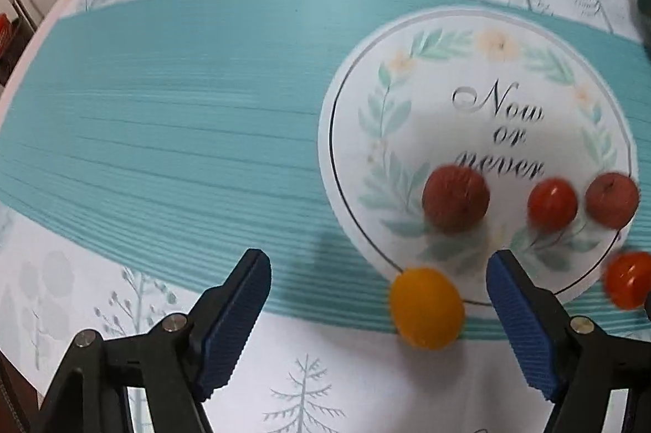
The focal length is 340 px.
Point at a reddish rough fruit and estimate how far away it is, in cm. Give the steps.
Position in the image: (454, 194)
Edge pixels: (449, 233), (461, 166)
Span in the image = √((461 − 449)² + (233 − 166)²) = 68 px
Real span ≈ 3.1 cm
Distance = focal length × real span / span in the image = 340 × 3.1 / 68 = 15.5 cm
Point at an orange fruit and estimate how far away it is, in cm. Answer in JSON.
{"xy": [426, 307], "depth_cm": 12.4}
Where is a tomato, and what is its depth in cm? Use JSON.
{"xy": [632, 274], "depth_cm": 12.8}
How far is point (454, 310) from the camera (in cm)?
12.6
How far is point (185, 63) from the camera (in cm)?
20.7
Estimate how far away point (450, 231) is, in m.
0.162
